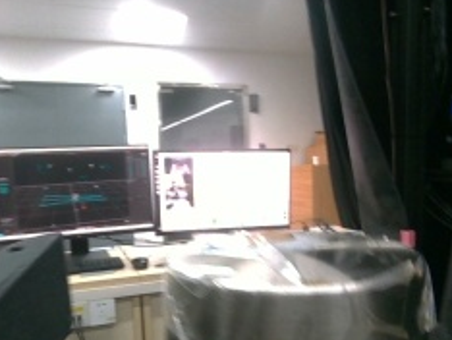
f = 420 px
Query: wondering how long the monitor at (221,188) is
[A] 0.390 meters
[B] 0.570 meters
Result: [B]
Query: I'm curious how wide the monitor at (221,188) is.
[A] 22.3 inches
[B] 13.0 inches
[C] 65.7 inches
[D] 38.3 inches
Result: [B]
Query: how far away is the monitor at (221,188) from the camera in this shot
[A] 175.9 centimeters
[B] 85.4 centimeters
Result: [A]
